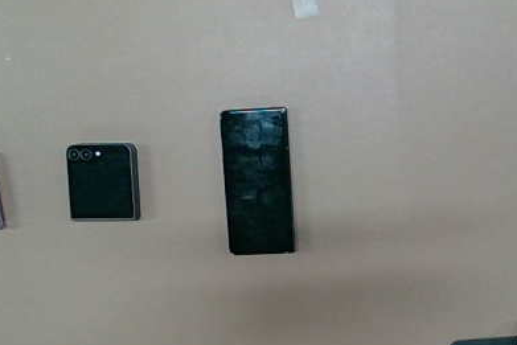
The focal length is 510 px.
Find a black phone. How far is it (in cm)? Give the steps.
Location: (254, 134)
Opposite edges: (253, 108), (262, 253)
Size in the image = sqrt((262 - 253)**2 + (253 - 108)**2) = 145 px
Physical size ~ 15.7 cm
Depth = focal length * physical size / size in the image = 510 * 15.7 / 145 = 55.2 cm
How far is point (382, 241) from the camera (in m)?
0.56
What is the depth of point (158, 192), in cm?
56.2
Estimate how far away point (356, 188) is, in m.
0.55
